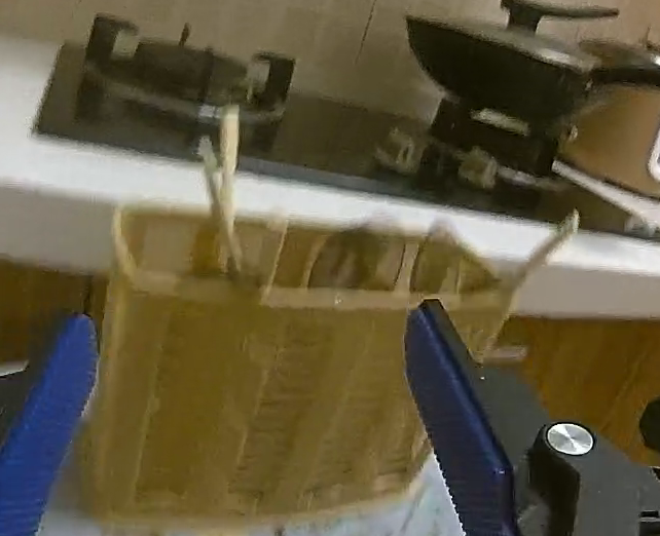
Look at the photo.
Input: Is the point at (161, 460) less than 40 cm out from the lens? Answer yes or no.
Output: Yes.
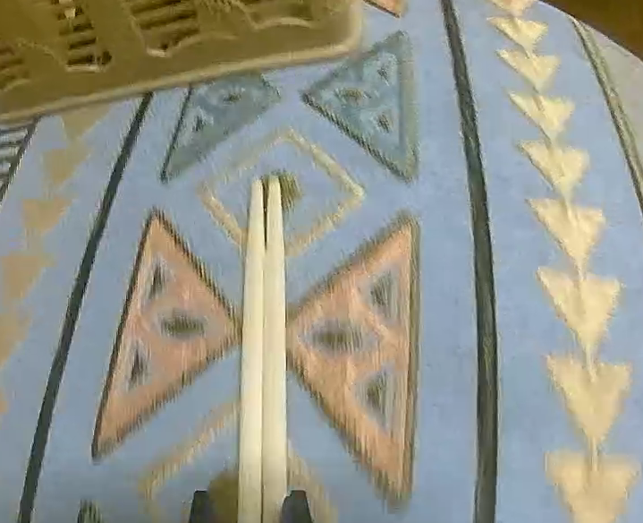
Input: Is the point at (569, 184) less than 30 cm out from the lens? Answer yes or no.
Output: Yes.
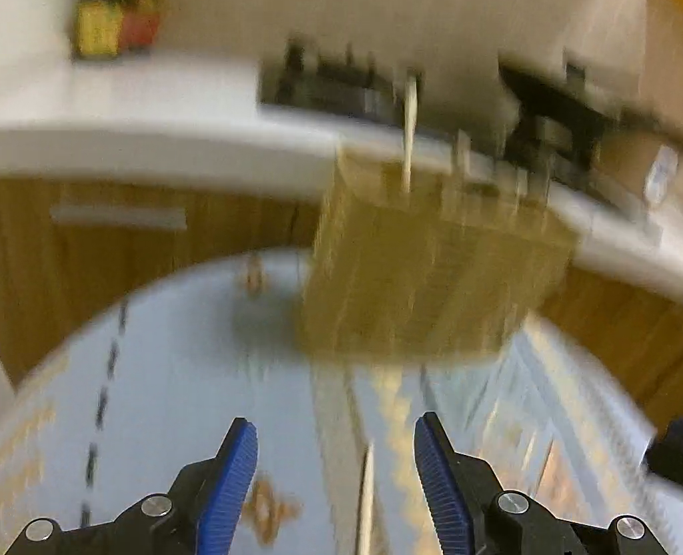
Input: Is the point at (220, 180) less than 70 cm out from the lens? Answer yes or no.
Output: Yes.
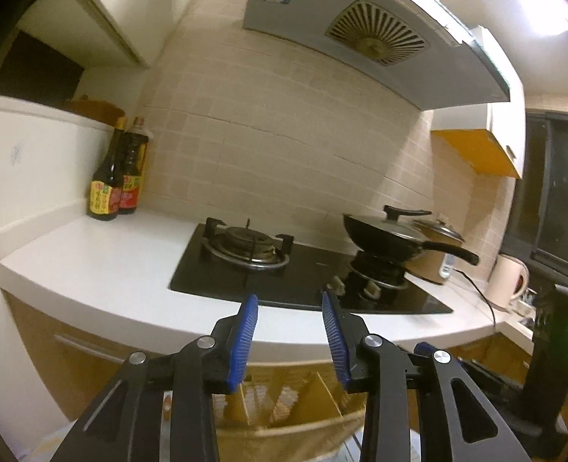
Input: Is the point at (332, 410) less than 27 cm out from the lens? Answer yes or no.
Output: Yes.
